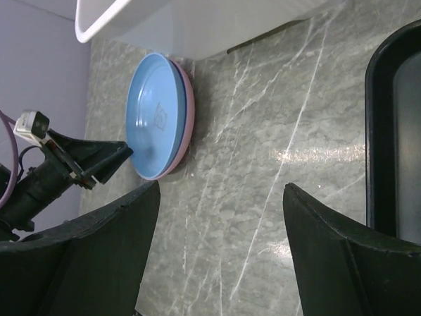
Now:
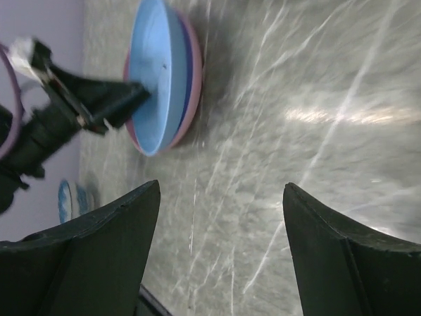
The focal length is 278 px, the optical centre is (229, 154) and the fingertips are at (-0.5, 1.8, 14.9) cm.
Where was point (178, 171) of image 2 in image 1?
[172, 200]
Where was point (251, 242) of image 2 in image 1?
[234, 252]
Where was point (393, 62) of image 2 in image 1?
[322, 100]
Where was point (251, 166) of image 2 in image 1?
[231, 188]
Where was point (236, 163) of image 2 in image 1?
[219, 187]
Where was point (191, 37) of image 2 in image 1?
[185, 84]
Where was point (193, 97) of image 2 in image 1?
[187, 132]
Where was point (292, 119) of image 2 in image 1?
[259, 147]
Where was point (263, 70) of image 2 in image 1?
[236, 112]
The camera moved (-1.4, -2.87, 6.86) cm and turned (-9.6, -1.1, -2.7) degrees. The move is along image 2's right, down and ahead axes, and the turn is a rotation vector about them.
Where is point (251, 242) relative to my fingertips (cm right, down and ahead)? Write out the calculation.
Match in image 1: (234, 252)
Lens distortion: small
Corrected for the turn = (234, 252) rotated by (9.6, 1.1, 2.7) degrees = (236, 202)
Parallax in y = 202 - 242 = -40 px
Pixels from centre = 202 - 154 = 48 px
Depth = (focal length * move down - pixels from centre * move ahead) / parallax = (278 * (-2.87) - 48 * 6.86) / (-40) = (-797.86 - 329.28) / (-40) = -1127.14 / (-40) = 28.2 cm
Right of the camera = (x - centre x) * depth / focal length = (251 - 229) * 28.2 / 278 = 2.2 cm
Down from the camera = (y - centre y) * depth / focal length = (242 - 154) * 28.2 / 278 = 8.9 cm
Offset = (right, down, depth) - fingertips = (2.2, 8.9, 28.2) - (-0.5, 1.8, 14.9) = (2.7, 7.1, 13.3) cm
Would closing now pinch that exact spot? no
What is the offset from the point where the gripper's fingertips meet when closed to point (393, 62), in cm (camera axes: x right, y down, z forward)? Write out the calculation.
Match in image 1: (322, 100)
Lens distortion: small
Corrected for the turn = (322, 100) rotated by (9.6, 1.1, 2.7) degrees = (336, 54)
Parallax in x = 336 - 393 = -57 px
Pixels from centre = 336 - 229 = 107 px
Depth = (focal length * move right - pixels from centre * move ahead) / parallax = (278 * (-1.4) - 107 * 6.86) / (-57) = (-389.2 - 734.02) / (-57) = -1123.22 / (-57) = 19.7 cm
Right of the camera: about 11.9 cm
Down from the camera: about -6.6 cm
Offset = (right, down, depth) - fingertips = (11.9, -6.6, 19.7) - (-0.5, 1.8, 14.9) = (12.4, -8.4, 4.8) cm
Would closing now pinch that exact spot? no
